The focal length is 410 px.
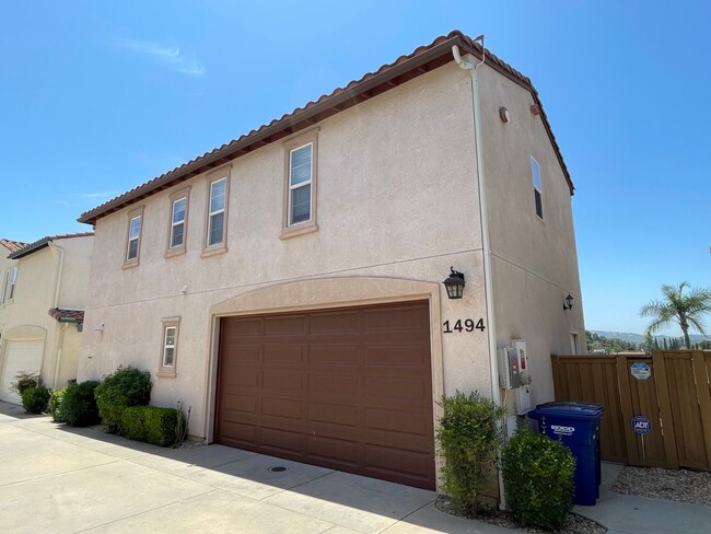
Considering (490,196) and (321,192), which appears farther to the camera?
(321,192)

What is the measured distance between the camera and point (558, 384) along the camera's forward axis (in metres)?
8.06

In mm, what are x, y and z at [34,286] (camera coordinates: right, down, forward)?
(-14977, 893, 18969)

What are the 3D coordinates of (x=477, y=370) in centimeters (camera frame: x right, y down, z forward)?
(169, 143, 564)

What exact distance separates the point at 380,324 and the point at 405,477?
7.91 feet

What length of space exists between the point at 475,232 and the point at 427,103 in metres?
2.52

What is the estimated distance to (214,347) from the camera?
31.8 ft

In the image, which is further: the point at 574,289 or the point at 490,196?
the point at 574,289

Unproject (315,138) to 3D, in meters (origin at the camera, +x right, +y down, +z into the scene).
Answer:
(-0.83, -2.67, 8.46)

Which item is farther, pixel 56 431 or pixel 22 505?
pixel 56 431

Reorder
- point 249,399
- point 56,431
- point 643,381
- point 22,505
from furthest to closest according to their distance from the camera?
point 56,431, point 249,399, point 643,381, point 22,505

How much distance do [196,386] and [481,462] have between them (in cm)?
716

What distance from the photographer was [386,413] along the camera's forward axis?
21.9 feet

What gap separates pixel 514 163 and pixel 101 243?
1395 centimetres

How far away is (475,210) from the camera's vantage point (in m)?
6.07

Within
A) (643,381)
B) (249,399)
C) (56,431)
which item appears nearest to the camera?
(643,381)

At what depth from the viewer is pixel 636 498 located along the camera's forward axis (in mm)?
5641

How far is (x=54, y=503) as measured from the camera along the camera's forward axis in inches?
225

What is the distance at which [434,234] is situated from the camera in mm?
6430

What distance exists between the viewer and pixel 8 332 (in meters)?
20.2

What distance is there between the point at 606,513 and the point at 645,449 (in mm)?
2466

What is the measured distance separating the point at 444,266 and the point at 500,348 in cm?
143

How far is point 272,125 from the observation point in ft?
28.9
